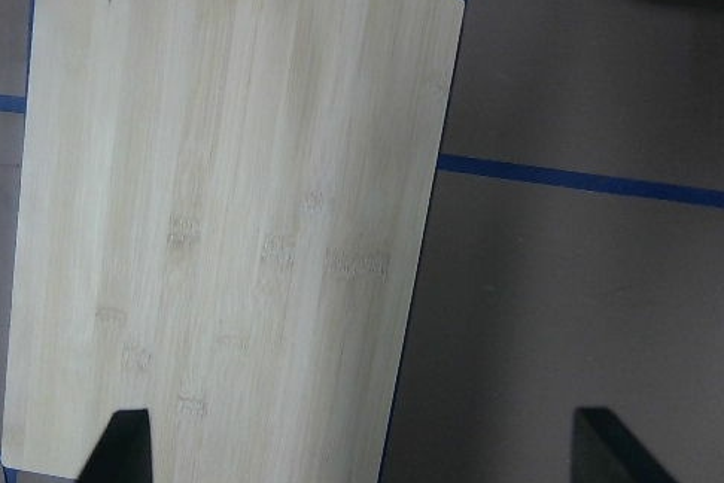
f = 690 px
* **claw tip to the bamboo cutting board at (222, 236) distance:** 257 millimetres.
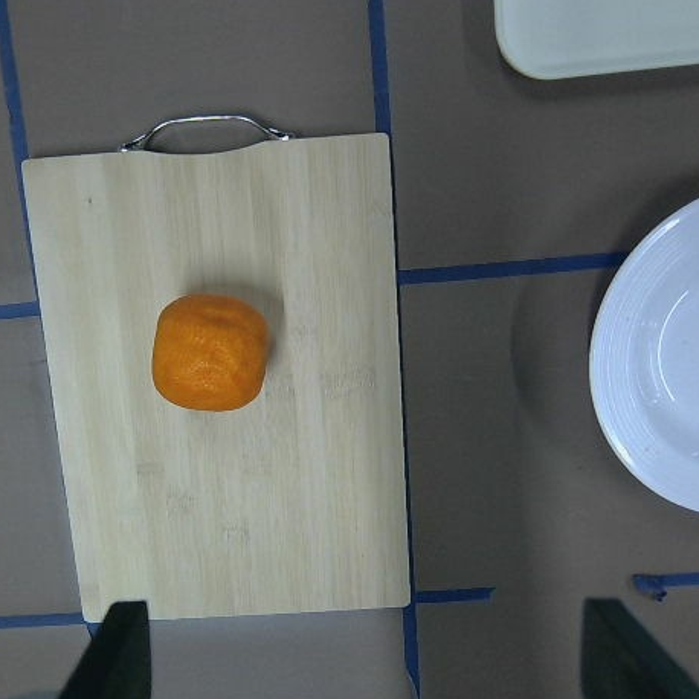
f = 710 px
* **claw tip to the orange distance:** 275 millimetres.
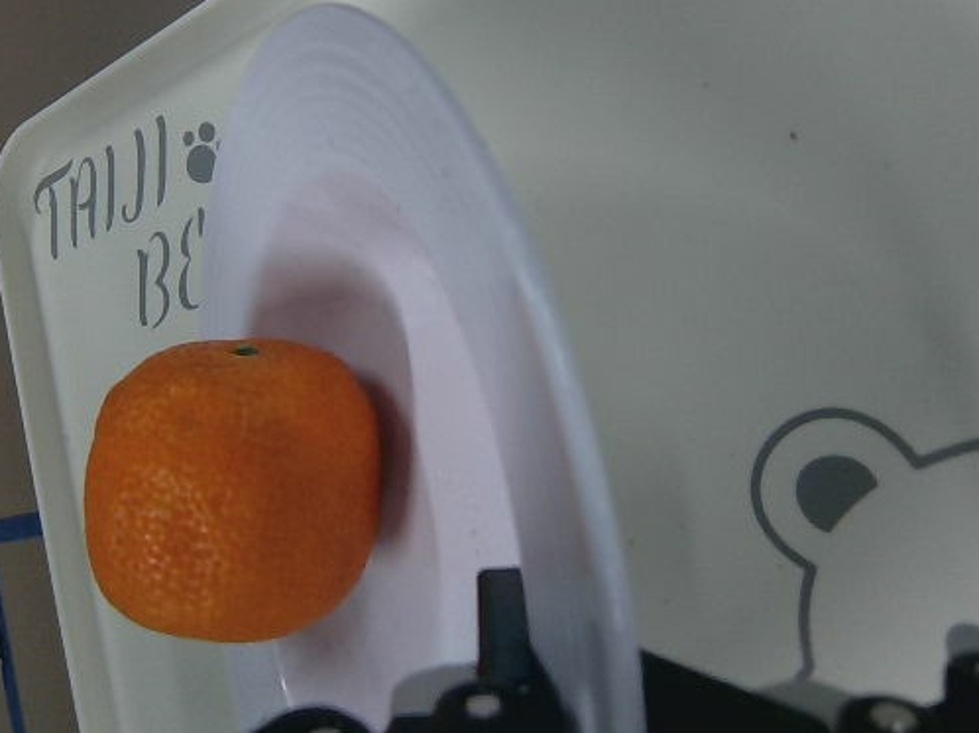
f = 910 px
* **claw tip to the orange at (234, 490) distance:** 68 millimetres.
